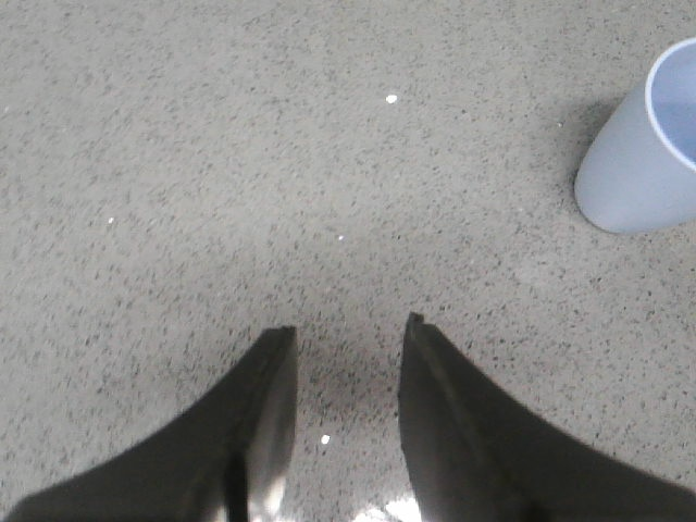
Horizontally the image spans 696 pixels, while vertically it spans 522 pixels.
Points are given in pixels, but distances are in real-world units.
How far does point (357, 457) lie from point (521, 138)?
0.728ft

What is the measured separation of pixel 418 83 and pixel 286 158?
104 millimetres

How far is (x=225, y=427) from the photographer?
7.6 cm

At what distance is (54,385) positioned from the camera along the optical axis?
0.293 meters

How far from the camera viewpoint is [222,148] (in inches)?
13.46

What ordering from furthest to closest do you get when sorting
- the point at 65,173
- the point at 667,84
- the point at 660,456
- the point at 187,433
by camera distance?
the point at 65,173
the point at 660,456
the point at 667,84
the point at 187,433

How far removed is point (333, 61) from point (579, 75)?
0.168 meters

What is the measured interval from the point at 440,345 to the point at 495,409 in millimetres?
25

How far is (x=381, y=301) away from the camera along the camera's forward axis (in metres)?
0.314

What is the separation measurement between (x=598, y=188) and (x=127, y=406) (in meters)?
0.285

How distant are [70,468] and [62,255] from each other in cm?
11.8

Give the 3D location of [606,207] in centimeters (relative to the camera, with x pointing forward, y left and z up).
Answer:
(30.3, -14.5, 1.7)

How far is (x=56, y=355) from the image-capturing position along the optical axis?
298 millimetres

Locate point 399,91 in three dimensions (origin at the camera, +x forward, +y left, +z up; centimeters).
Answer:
(36.0, -3.4, 9.8)

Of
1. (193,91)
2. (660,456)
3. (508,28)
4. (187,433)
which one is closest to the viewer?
(187,433)

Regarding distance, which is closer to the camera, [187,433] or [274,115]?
[187,433]

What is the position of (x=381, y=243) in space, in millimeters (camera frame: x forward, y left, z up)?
(325, -20, -4)

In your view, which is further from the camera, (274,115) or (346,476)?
(274,115)

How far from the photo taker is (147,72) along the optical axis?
358mm

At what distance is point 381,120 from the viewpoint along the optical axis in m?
0.352

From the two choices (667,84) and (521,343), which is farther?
(521,343)

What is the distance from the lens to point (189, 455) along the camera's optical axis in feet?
0.225

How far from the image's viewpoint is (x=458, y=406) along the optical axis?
0.082 m
